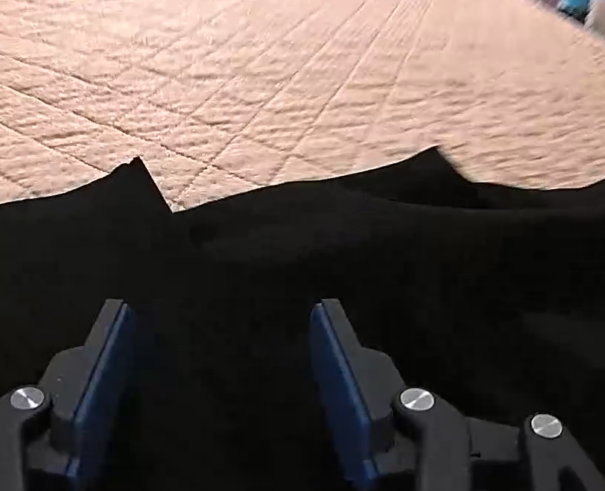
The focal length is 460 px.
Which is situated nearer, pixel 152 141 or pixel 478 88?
pixel 152 141

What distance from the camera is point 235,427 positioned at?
131 mm

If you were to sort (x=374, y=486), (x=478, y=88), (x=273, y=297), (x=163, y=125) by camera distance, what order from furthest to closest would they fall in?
(x=478, y=88), (x=163, y=125), (x=273, y=297), (x=374, y=486)

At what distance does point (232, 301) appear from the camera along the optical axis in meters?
0.159

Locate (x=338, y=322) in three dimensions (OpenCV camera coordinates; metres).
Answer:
(0.009, 0.019, 0.109)

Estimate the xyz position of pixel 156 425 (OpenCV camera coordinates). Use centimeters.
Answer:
(-4.1, 5.5, 12.6)

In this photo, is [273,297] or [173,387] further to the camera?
[273,297]

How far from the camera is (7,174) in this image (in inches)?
7.26

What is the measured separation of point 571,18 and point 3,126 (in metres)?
0.787

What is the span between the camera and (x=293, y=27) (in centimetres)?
34.0

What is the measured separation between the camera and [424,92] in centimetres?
30.2

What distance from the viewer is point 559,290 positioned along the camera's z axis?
0.174 m

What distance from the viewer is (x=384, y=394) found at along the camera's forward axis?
86mm

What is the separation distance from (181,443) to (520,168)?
24.5 centimetres

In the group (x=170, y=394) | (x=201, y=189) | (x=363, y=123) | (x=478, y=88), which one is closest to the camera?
(x=170, y=394)

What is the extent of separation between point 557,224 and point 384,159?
0.100 metres

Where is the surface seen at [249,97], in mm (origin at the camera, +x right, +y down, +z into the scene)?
(-30, -87, 259)

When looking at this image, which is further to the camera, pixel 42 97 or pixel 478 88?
pixel 478 88

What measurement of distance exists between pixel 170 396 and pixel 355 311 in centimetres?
6.9

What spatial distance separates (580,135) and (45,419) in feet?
1.270

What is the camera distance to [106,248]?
0.542ft

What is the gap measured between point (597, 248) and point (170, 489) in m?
0.195

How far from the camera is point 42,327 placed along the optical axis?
137 millimetres
